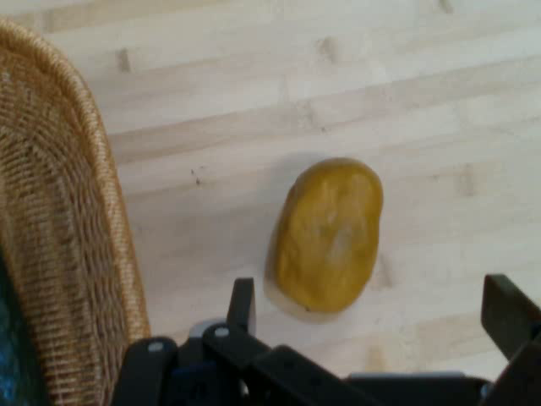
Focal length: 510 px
3 inches of clearance, enough for the potato? Answer yes or no.
Yes.
Quick question, how long is the potato (inches)? A rough figure will do.
4 inches.
Find the depth of the potato. Use inches. A rough figure will do.
11 inches.
